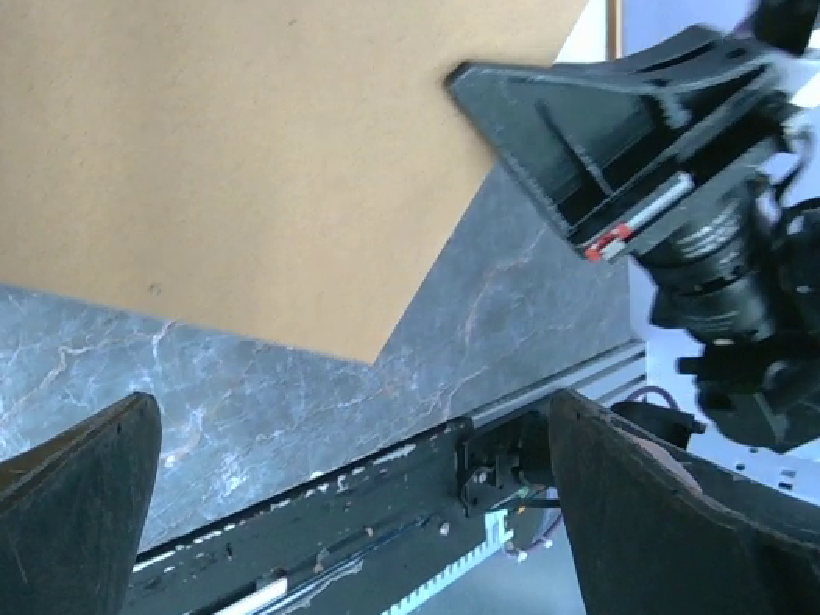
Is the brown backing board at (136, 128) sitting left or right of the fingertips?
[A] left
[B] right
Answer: A
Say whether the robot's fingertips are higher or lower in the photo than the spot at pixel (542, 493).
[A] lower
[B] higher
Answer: B
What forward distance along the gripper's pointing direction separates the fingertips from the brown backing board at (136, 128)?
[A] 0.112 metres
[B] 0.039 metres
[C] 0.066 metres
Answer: A
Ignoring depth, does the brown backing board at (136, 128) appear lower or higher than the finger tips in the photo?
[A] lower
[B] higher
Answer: B
